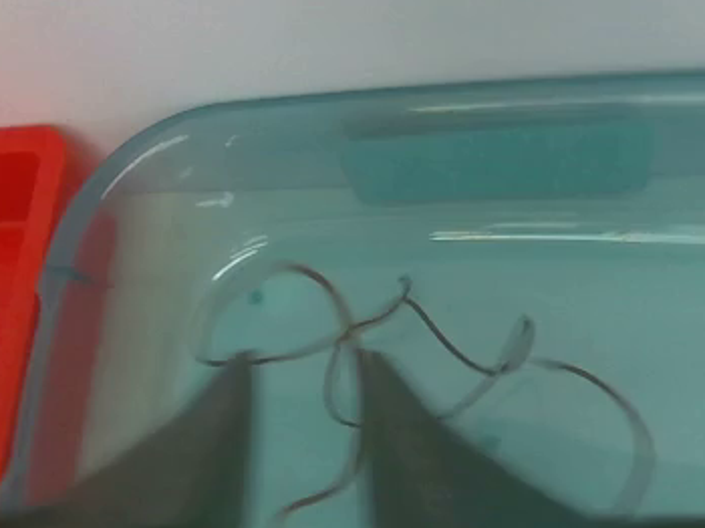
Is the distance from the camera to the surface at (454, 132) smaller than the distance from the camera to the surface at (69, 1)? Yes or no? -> no
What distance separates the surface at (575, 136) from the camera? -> 32 cm
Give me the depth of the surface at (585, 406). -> 34 cm
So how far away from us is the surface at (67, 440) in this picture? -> 34 cm
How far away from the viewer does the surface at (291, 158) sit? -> 36 cm
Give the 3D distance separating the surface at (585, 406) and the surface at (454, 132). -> 13 cm
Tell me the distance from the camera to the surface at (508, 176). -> 36 cm
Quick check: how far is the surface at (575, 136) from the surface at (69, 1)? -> 20 cm
